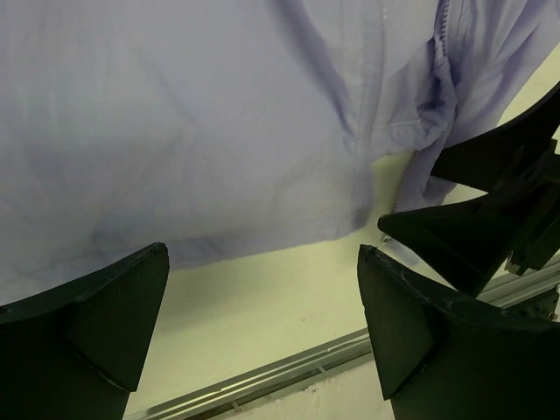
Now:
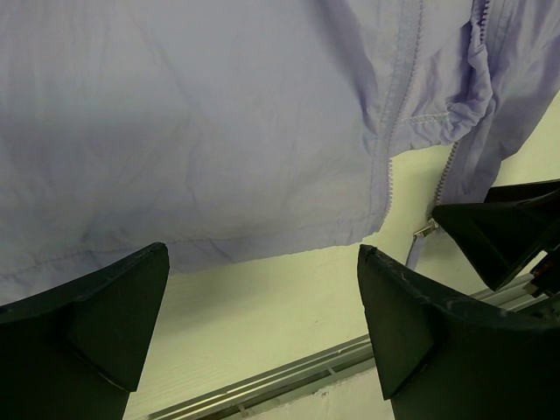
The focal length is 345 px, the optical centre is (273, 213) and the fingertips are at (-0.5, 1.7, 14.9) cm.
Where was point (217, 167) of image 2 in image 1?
[210, 171]
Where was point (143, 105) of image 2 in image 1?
[142, 118]
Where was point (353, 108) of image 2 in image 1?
[331, 115]
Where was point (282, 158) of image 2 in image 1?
[269, 161]
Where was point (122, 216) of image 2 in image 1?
[128, 218]
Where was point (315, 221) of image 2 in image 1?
[304, 218]
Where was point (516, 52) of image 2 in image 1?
[472, 64]
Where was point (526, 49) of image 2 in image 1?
[480, 62]
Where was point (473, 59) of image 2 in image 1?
[438, 71]
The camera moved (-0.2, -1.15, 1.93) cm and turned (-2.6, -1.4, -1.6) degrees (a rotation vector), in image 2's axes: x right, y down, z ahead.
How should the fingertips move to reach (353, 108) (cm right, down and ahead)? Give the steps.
Same point in image 1: (331, 115)
Lens distortion: small
Corrected for the turn = (331, 115) rotated by (2.6, 1.4, 1.6) degrees = (344, 99)
Disparity in x = 344 - 353 = -9 px, too small to triangulate
Depth ≈ 22.5 cm
Right of the camera = (x - centre x) × depth / focal length = (353 - 273) × 22.5 / 345 = 5.2 cm
Down from the camera = (y - centre y) × depth / focal length = (108 - 213) × 22.5 / 345 = -6.8 cm
From the fingertips = (right, down, depth) - fingertips = (5.2, -6.8, 22.5) - (-0.5, 1.7, 14.9) = (5.7, -8.5, 7.6) cm
Would the fingertips close on that exact spot? no
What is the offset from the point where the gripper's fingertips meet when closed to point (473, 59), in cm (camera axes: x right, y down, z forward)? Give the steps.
Same point in image 1: (438, 71)
Lens distortion: small
Corrected for the turn = (438, 71) rotated by (2.6, 1.4, 1.6) degrees = (456, 55)
Disparity in x = 456 - 473 = -17 px
Pixels from centre = 456 - 273 = 183 px
Depth = (focal length × move right - pixels from centre × move ahead) / disparity = (345 × (-0.2) - 183 × 1.93) / (-17) = (-69 - 353.19) / (-17) = -422.19 / (-17) = 24.8 cm
Right of the camera ≈ 14.6 cm
Down from the camera ≈ -11.2 cm
From the fingertips = (right, down, depth) - fingertips = (14.6, -11.2, 24.8) - (-0.5, 1.7, 14.9) = (15.1, -12.9, 9.9) cm
Would the fingertips close on that exact spot? no
